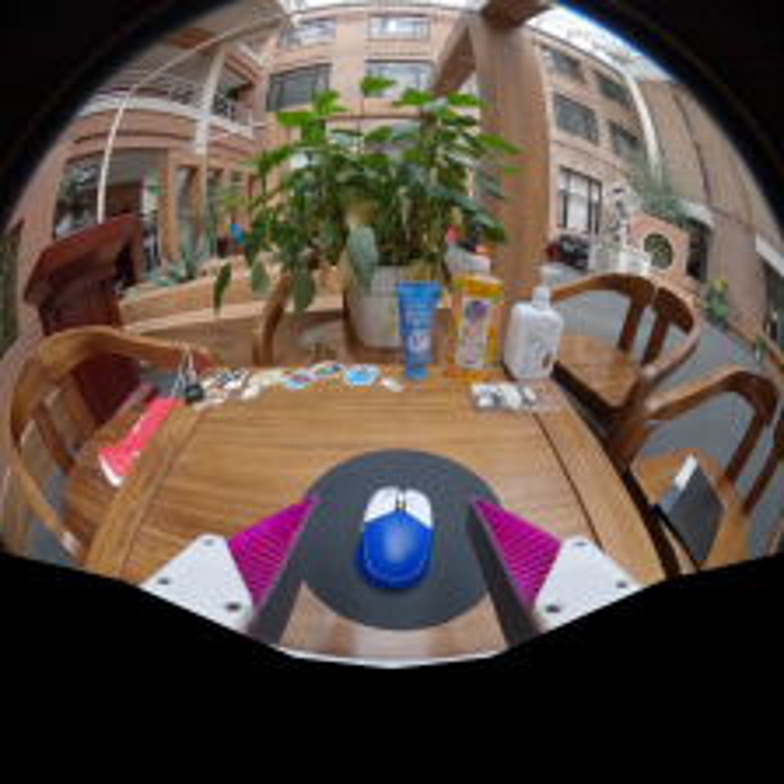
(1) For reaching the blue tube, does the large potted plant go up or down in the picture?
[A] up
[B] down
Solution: [B]
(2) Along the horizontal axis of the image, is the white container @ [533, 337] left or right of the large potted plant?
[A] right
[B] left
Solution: [A]
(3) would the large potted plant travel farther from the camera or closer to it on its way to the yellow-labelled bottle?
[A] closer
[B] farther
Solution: [A]
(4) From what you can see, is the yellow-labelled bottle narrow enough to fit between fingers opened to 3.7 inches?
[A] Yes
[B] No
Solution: [A]
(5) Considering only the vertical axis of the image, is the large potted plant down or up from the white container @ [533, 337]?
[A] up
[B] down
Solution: [A]
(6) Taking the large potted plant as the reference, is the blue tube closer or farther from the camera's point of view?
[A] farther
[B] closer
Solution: [B]
